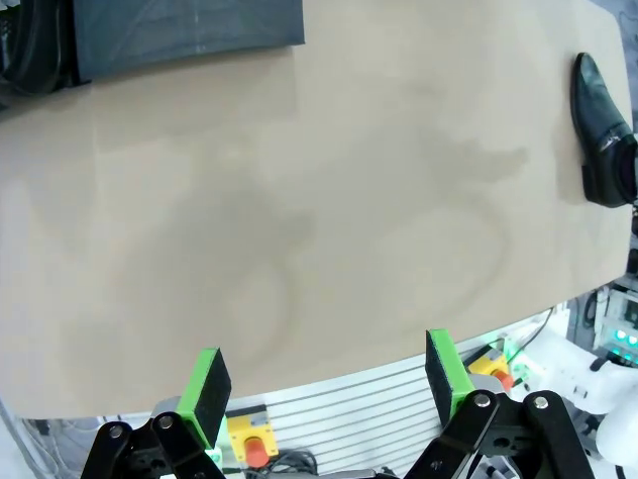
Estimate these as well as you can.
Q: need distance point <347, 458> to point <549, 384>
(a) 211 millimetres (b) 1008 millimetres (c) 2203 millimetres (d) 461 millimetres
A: d
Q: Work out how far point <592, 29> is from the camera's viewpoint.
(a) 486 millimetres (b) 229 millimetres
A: a
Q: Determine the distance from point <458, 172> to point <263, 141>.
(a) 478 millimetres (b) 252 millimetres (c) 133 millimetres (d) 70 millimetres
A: b
